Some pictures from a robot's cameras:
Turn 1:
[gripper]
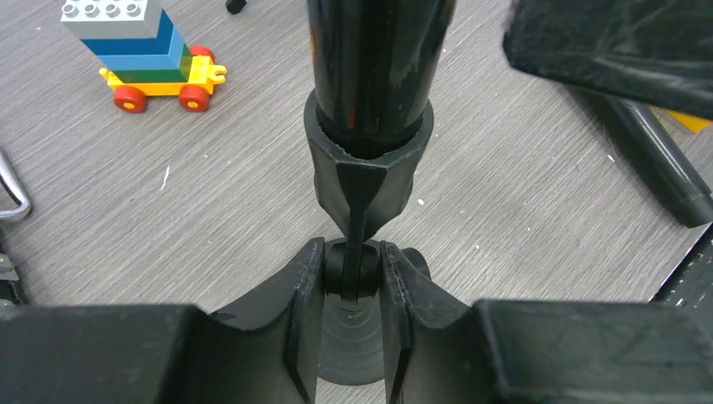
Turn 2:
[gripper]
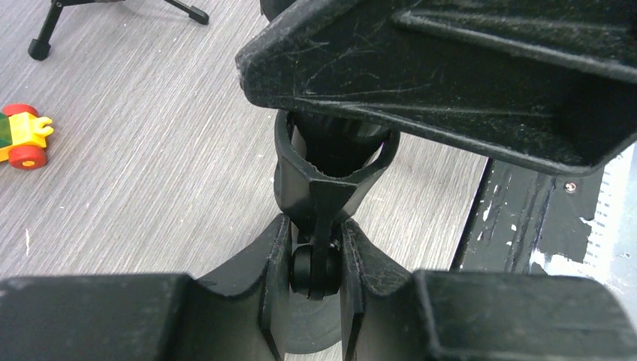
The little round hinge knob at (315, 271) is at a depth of 12.1 cm.
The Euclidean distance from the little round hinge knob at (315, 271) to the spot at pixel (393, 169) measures 22.8 cm.
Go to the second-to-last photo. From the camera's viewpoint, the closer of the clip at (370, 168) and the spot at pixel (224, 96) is the clip at (370, 168).
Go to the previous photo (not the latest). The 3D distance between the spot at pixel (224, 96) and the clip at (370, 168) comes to 31.6 cm.
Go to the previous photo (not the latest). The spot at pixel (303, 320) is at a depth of 9.0 cm.
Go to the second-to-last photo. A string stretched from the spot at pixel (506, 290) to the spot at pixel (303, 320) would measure 25.6 cm.
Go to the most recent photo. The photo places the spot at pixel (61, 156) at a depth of 32.9 cm.
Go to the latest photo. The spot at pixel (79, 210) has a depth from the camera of 31.4 cm.
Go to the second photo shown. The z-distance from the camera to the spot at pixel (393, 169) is 33.1 cm.
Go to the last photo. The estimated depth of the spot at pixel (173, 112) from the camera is 34.5 cm.
